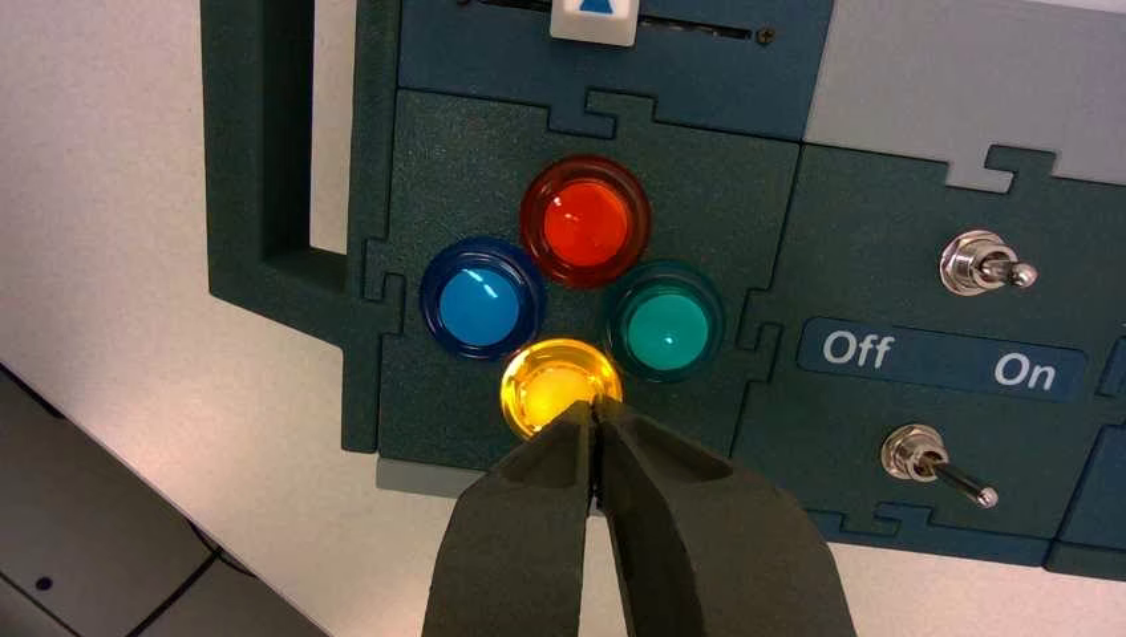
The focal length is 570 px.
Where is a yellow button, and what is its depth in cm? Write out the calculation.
Pixel: (555, 382)
Edge pixels: (501, 402), (610, 359)
Size in the image = √((610 - 501)² + (402 - 359)²) = 117 px
Real size ≈ 3.1 cm
Distance from the camera = focal length × real size / size in the image = 570 × 3.1 / 117 = 15.1 cm
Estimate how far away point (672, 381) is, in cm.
14.8
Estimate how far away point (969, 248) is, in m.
0.14
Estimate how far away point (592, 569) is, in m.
0.27
